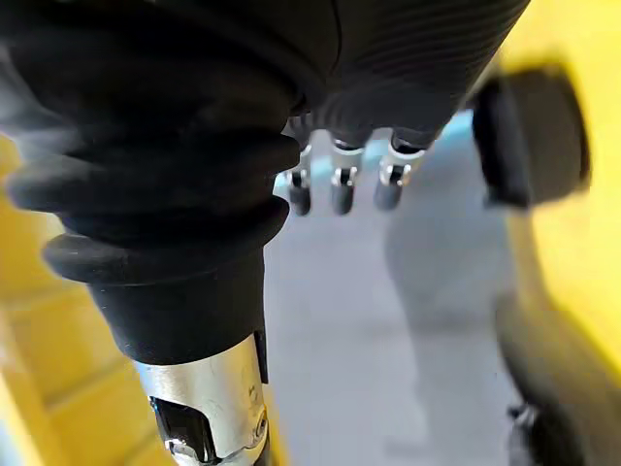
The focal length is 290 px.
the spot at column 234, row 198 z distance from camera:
6.2 centimetres
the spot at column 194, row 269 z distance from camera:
6.3 centimetres
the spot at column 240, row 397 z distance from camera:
9.0 centimetres
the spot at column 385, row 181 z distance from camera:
17.1 centimetres
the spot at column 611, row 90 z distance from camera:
19.6 centimetres
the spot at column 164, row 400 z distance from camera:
8.3 centimetres
